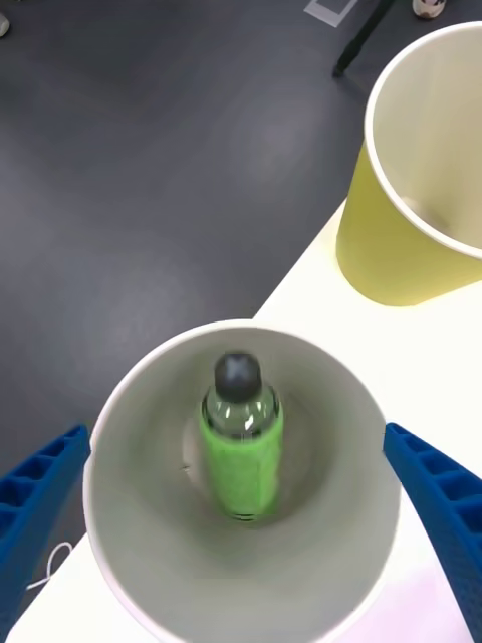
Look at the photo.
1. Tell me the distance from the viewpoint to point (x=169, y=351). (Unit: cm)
about 27 centimeters
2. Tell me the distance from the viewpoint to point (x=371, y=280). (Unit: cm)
about 46 centimeters
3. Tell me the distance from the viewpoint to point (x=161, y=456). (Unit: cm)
about 39 centimeters
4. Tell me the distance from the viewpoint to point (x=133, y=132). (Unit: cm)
about 146 centimeters
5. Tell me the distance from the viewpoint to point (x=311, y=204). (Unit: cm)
about 138 centimeters
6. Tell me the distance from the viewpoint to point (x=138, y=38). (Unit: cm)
about 155 centimeters
